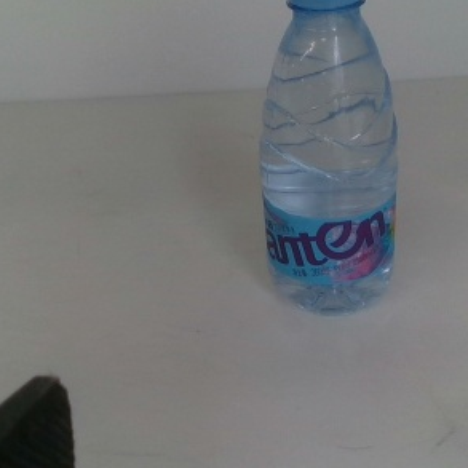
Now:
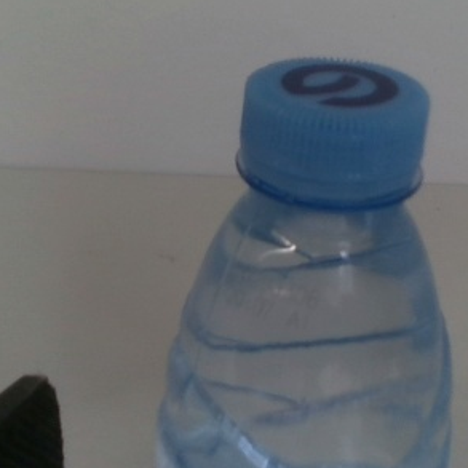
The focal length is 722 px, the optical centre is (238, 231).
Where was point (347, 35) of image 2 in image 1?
out of view
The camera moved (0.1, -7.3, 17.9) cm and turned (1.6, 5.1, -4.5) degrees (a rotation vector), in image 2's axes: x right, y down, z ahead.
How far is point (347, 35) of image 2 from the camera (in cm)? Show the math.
Match in image 1: out of view, so can't triangulate
Depth by eye: about 40.2 cm
